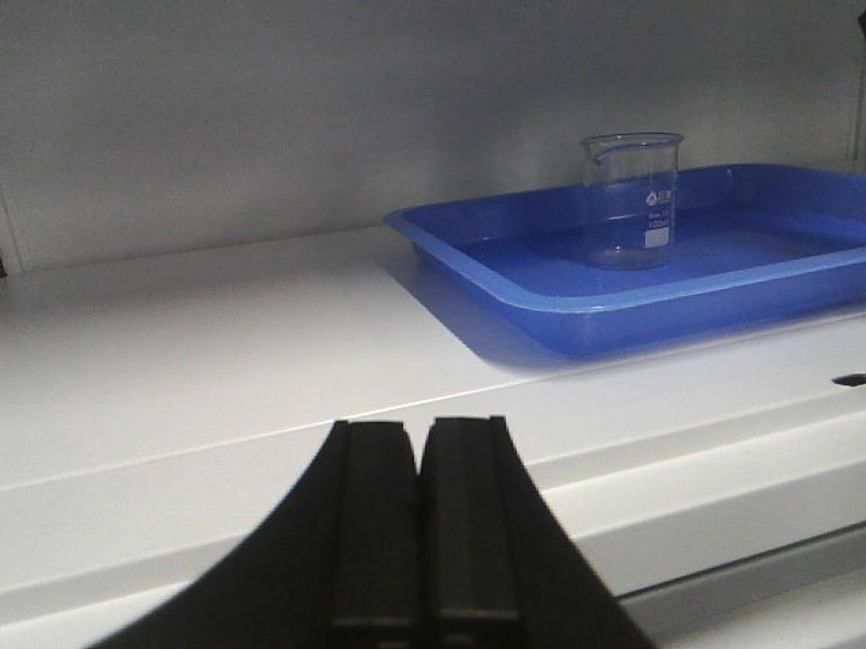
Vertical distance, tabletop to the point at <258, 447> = 0.0 cm
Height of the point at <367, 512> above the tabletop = 6.5 cm
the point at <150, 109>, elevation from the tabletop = 11.4 cm
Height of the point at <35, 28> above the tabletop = 17.8 cm
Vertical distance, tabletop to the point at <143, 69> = 14.4 cm
